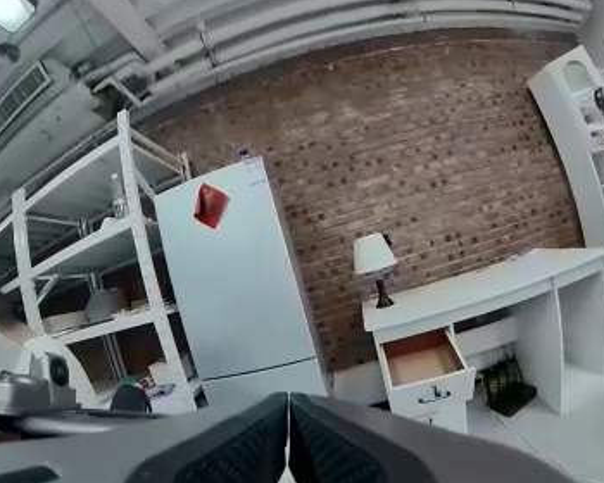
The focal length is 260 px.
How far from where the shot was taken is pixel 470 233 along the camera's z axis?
5.109 feet

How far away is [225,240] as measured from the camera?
1028 mm

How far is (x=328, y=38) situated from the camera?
62.75 inches

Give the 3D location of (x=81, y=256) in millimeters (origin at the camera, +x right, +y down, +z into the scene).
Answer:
(-1174, 59, 1134)

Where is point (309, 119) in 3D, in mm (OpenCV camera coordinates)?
(57, -829, 1706)

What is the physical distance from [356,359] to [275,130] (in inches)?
63.23

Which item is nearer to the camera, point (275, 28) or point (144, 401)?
point (144, 401)

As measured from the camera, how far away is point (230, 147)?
1737 mm

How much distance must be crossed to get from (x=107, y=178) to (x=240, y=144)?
34.83 inches

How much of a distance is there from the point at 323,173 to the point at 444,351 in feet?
4.012

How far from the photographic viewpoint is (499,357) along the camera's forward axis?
4.556ft

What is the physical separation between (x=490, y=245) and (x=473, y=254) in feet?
0.484

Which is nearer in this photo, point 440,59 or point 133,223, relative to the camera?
point 133,223

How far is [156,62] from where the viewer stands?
138.0cm

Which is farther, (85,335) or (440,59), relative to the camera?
(440,59)

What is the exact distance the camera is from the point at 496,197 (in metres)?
1.563

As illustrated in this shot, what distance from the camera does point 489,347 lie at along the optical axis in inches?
50.30

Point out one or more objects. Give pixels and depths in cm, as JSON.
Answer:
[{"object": "open drawer", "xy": [427, 359], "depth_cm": 100.6}]
